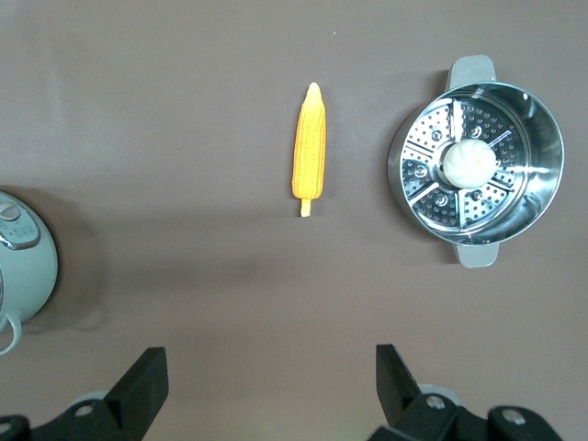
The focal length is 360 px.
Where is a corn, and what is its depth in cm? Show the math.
Position in the image: (310, 152)
Edges: (305, 216), (314, 82)
Span in pixels = √((314 - 305)² + (216 - 82)²) = 134 px
Actual span ≈ 20.9 cm
Depth = focal length × actual span / span in pixels = 360 × 20.9 / 134 = 56.1 cm
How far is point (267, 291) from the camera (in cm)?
62.4
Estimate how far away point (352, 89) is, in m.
0.568
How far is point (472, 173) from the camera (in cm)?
54.3
